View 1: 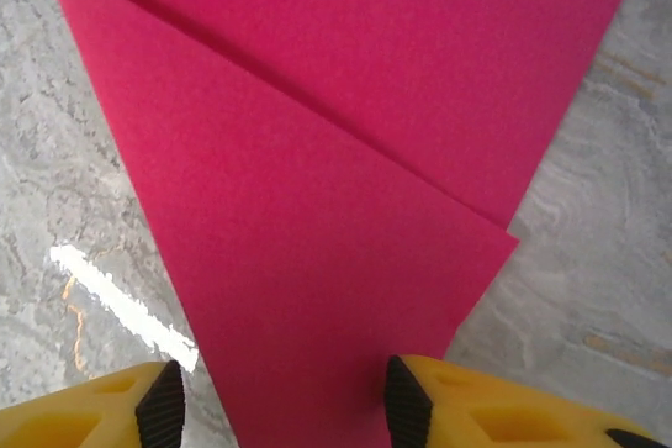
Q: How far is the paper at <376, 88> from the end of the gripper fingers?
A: 6.3 cm
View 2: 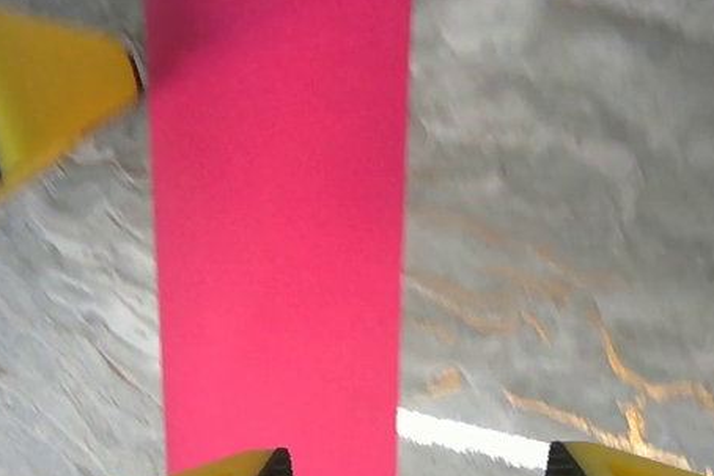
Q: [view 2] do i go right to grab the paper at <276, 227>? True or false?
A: False
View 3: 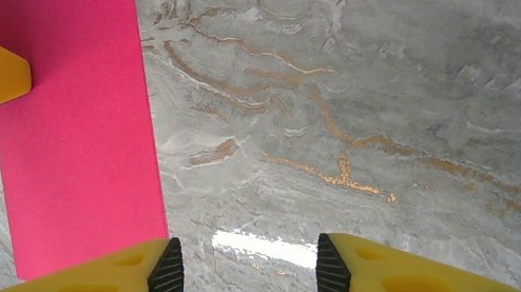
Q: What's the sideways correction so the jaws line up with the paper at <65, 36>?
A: 8.6 cm to the left
